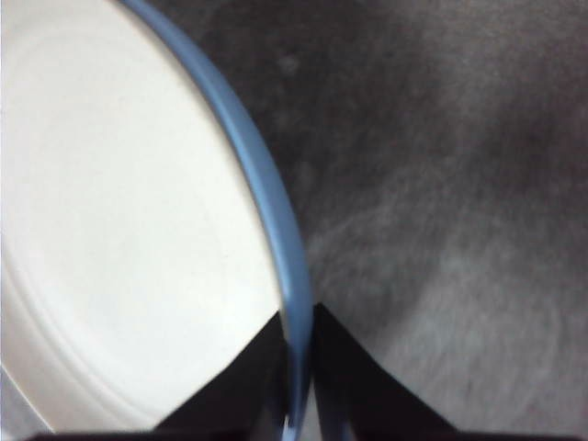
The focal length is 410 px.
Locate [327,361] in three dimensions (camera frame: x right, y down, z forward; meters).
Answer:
(0.006, 0.031, 0.090)

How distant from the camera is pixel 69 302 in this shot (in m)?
0.183

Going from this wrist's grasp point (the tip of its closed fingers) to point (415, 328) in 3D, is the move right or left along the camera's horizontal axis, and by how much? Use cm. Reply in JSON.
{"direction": "right", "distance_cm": 4.3}

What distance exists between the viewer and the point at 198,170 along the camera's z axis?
5.14 inches

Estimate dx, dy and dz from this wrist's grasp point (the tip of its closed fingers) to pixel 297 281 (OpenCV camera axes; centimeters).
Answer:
(-0.2, -1.4, -1.9)

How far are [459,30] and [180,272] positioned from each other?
124 mm

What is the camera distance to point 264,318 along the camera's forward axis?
13.2 cm

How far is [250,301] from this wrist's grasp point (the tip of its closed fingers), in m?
0.021

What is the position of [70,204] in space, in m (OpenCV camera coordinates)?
(-0.089, -0.006, 0.161)

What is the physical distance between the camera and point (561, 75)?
0.411 feet

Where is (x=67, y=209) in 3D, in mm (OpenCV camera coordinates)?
(-91, -4, 162)

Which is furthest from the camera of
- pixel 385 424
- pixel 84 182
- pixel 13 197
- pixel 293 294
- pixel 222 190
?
pixel 13 197

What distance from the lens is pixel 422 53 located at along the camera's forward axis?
0.463 ft

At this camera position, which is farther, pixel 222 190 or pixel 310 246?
pixel 310 246

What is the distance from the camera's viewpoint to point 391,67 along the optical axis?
145 mm

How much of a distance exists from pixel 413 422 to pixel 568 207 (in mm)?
98

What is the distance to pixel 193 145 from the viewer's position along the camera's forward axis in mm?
128

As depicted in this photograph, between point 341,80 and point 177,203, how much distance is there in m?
0.074

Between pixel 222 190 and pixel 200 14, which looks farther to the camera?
pixel 200 14

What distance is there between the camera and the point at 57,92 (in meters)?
0.140

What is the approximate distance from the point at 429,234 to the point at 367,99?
54 millimetres

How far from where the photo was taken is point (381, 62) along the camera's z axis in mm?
146

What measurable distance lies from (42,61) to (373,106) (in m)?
0.112

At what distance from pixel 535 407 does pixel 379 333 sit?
58 millimetres

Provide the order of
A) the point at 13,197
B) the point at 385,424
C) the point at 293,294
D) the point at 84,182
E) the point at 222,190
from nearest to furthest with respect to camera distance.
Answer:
the point at 385,424, the point at 293,294, the point at 222,190, the point at 84,182, the point at 13,197

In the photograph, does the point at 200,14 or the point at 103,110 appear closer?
the point at 103,110

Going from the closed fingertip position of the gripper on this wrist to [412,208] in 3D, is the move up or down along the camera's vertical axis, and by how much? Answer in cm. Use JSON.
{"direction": "up", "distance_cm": 3.4}
